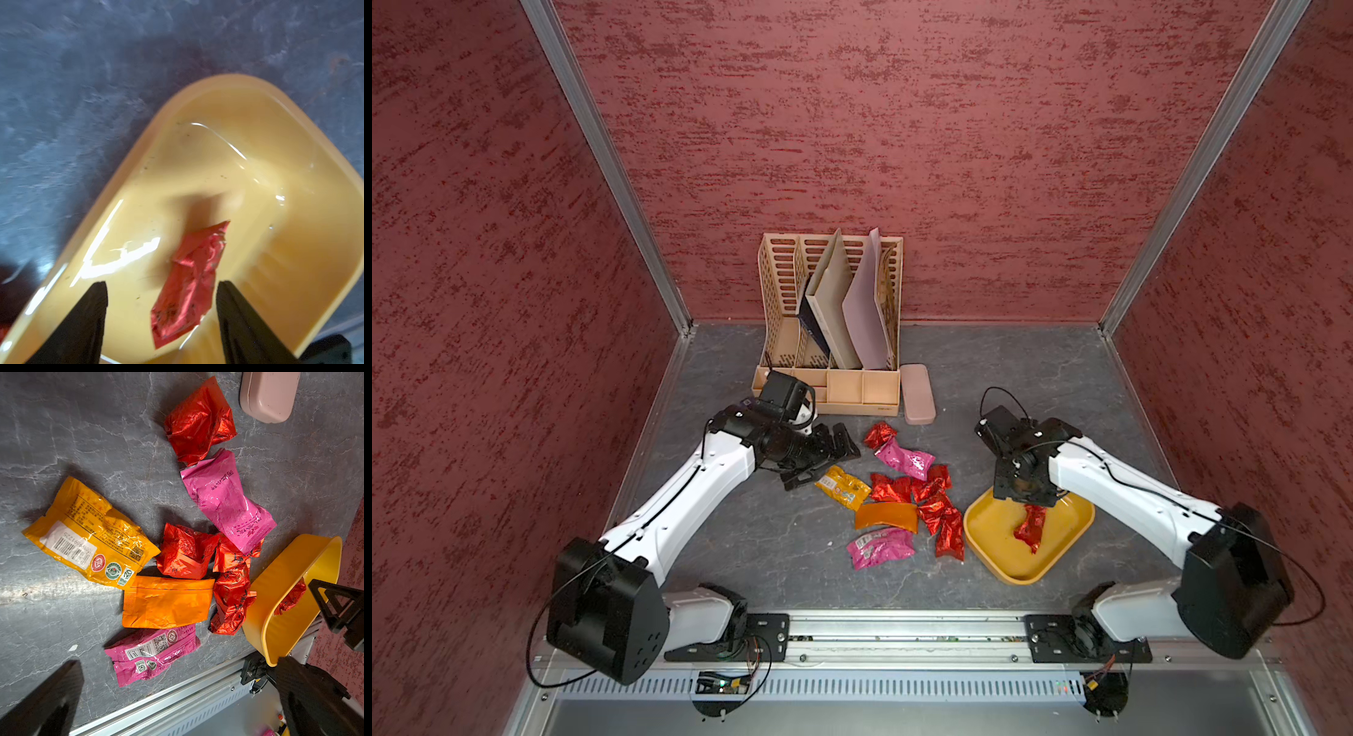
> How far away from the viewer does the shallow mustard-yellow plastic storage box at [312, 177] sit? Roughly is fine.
15 cm.
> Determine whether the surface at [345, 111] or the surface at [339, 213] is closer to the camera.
The surface at [339, 213].
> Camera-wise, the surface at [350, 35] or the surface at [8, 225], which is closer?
The surface at [8, 225].
